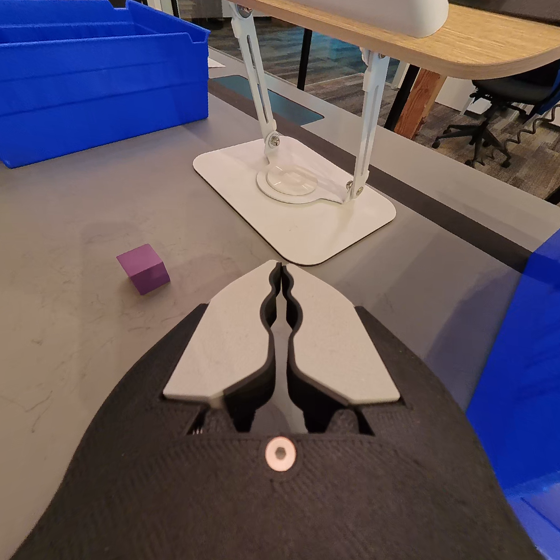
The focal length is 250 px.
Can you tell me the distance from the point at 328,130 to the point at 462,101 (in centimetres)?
374.5

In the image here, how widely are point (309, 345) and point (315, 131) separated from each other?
1.419 ft

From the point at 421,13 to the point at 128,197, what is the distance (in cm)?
27.8

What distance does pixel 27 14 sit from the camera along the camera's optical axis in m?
0.337

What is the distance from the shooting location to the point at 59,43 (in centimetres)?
23.8

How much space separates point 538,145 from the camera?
2.647 meters

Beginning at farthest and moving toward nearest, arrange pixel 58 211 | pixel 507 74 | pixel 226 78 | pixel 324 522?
pixel 226 78 > pixel 58 211 > pixel 507 74 > pixel 324 522

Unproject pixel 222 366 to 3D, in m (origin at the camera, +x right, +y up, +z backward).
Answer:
(-0.017, -0.025, -0.073)

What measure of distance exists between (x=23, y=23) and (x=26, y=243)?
0.361m

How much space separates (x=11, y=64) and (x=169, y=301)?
0.875 ft

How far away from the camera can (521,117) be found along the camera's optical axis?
298.8 centimetres

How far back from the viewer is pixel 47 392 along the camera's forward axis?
0.152 m

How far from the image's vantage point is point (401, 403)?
0.209 feet

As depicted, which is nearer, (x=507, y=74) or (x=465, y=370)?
(x=507, y=74)

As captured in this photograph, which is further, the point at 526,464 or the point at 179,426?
the point at 526,464

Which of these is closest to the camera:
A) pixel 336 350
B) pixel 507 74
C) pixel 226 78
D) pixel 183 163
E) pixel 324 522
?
pixel 324 522

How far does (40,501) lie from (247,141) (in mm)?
409

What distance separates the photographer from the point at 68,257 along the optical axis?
0.214 metres

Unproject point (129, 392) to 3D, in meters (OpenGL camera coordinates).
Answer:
(-0.039, -0.029, -0.065)

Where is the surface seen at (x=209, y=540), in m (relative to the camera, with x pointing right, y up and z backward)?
(-0.011, -0.042, -0.040)

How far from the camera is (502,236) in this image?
29.2 cm

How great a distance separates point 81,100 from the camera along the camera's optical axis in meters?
0.279

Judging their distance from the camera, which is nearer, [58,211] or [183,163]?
[58,211]
